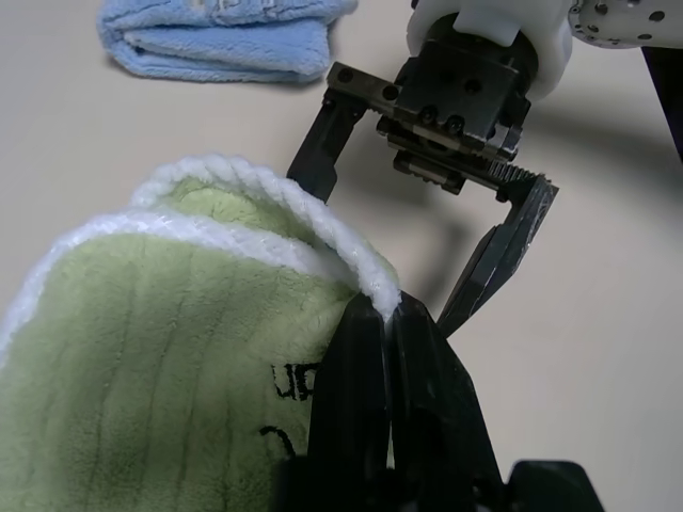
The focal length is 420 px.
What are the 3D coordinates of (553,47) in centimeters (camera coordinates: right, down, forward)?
(8.0, -8.1, 15.8)

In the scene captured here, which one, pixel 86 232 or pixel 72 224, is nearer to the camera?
pixel 86 232

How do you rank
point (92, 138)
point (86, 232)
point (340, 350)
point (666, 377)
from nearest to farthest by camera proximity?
point (340, 350) → point (86, 232) → point (666, 377) → point (92, 138)

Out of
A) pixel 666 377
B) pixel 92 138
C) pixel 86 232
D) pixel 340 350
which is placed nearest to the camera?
pixel 340 350

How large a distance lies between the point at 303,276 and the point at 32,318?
72mm

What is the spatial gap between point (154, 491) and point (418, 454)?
0.083 meters

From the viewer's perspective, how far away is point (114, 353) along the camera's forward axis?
0.116m

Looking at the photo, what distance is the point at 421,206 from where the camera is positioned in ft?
0.793

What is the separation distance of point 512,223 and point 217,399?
123mm

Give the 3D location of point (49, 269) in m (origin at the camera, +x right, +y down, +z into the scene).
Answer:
(-0.079, 0.002, 0.112)

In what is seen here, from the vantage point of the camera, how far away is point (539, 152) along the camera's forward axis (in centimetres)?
26.4

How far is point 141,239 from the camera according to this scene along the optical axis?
0.116 metres

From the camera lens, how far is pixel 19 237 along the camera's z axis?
22.3 cm

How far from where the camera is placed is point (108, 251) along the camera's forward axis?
11.4cm

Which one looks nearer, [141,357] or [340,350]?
[340,350]

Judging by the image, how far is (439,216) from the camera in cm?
23.9

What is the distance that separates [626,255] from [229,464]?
0.749 feet

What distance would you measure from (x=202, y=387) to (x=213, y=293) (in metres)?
0.028

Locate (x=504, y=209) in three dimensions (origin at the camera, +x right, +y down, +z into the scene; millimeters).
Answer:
(93, -30, 242)

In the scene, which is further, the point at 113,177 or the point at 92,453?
the point at 113,177

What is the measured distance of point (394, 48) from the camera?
306 mm

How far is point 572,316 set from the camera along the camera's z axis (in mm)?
213

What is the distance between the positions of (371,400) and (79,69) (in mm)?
321
